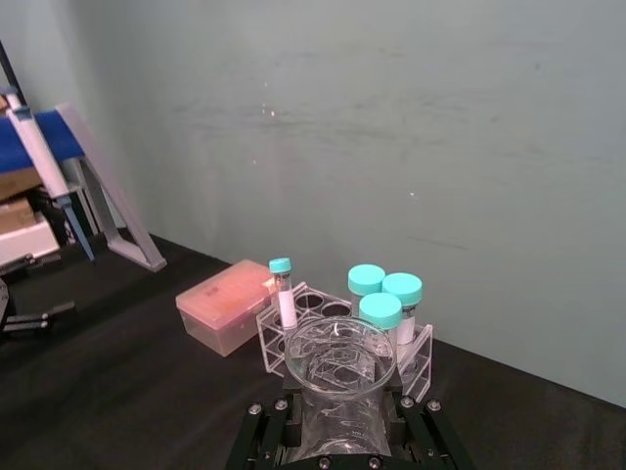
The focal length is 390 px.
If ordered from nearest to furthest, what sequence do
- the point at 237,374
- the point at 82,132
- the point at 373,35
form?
the point at 237,374, the point at 82,132, the point at 373,35

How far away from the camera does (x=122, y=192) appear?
0.605m

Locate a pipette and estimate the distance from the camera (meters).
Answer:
[39, 158], 0.511 meters

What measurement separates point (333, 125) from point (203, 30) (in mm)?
392

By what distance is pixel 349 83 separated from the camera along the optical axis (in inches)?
27.02

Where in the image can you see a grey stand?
(117, 211)

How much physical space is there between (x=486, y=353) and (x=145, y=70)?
110.3 cm

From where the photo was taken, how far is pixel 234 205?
1.053 m

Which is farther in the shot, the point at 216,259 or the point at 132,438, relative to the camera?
the point at 216,259

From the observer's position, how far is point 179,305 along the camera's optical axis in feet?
1.536

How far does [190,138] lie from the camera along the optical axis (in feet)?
3.467

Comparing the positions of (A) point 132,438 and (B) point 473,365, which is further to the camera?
(B) point 473,365

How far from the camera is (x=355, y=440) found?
0.444ft

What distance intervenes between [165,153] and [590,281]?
1.095 m

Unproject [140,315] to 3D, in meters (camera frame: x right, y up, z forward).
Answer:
(-0.241, -0.112, 0.537)

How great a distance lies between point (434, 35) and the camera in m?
0.568

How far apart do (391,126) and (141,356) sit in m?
0.523

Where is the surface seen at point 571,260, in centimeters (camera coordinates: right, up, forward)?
(39.1, -3.8, 57.6)

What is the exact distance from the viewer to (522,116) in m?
0.539
